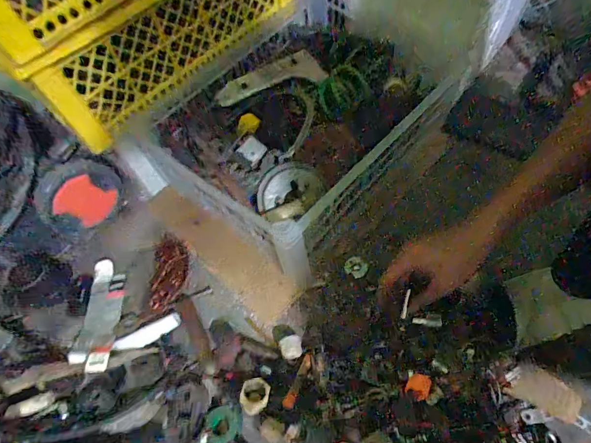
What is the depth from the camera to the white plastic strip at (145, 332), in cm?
51.2
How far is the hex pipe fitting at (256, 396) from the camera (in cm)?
45.4
